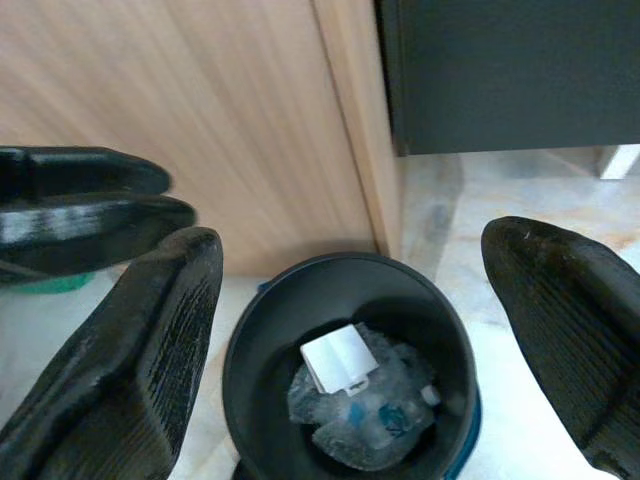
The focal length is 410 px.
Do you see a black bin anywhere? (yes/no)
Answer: yes
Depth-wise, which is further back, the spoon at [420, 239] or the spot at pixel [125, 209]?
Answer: I don't see a spoon.
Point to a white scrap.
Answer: [338, 362]
